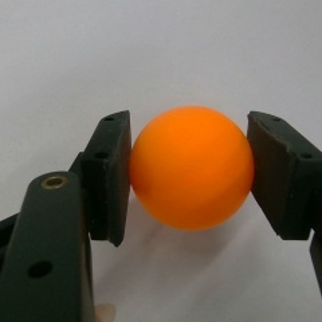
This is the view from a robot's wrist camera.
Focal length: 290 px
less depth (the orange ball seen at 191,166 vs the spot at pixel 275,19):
orange ball seen at 191,166
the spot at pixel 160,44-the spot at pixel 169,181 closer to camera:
spot at pixel 169,181
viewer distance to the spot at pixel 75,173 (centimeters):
8.2
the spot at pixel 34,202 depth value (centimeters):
7.0
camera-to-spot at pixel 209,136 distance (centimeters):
8.5
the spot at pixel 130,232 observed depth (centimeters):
11.6
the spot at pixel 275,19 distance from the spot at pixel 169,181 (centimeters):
15.4
